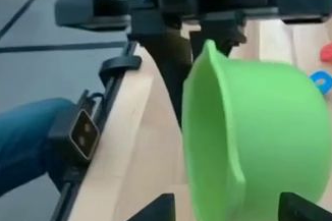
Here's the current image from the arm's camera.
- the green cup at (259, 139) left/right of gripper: Right
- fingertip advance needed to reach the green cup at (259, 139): 0.022 m
